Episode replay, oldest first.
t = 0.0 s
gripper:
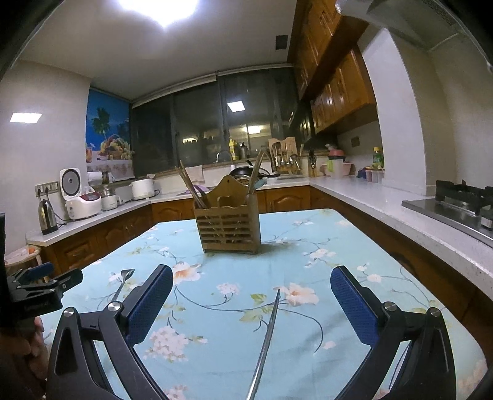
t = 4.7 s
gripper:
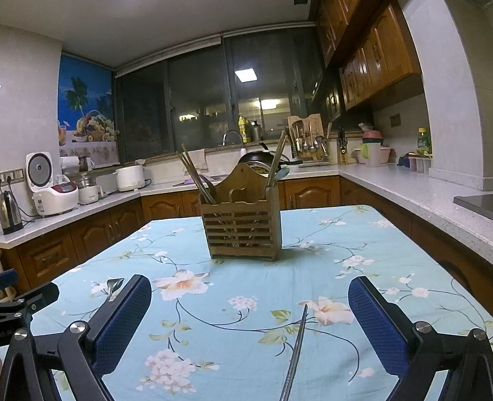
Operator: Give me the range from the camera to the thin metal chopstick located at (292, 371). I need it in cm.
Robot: About 17.9 centimetres
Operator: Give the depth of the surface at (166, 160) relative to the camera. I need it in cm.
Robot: About 218.0 centimetres
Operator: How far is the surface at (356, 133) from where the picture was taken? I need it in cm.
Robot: About 182.7 centimetres
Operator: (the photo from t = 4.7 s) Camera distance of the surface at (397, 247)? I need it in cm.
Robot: About 38.6 centimetres
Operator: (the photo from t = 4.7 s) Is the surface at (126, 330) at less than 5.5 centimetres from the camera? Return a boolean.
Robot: False
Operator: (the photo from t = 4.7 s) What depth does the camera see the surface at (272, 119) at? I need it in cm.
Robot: About 208.0 centimetres
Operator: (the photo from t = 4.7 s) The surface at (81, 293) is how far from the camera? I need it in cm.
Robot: About 34.8 centimetres
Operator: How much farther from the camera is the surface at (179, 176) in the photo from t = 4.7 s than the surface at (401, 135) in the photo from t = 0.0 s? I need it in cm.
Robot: 157.6 centimetres
